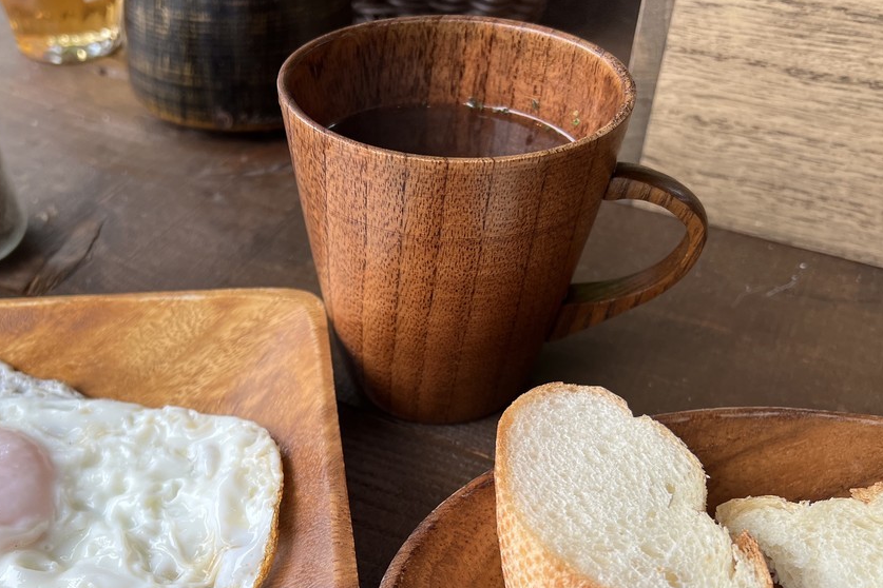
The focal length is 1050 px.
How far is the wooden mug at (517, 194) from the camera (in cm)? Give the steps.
Opposite edges: (303, 218), (707, 218)
Physical size ≈ 10.2 cm
Size in the image = 707 - 303 = 404 px
Distance = focal length · physical size / size in the image = 1050 · 10.2 / 404 = 26.5 cm
